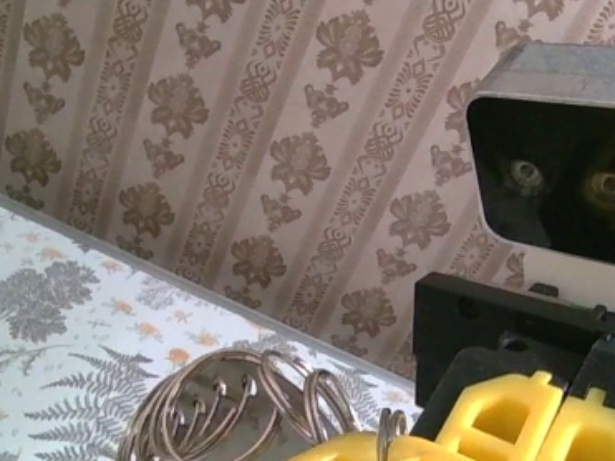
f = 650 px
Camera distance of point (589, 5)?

558 mm

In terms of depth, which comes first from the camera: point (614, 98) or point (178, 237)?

point (614, 98)

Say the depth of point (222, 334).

673 mm

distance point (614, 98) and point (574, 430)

64 mm

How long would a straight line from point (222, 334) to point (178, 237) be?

154 mm

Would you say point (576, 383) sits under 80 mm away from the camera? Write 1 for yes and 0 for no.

0

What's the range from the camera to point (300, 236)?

733 mm

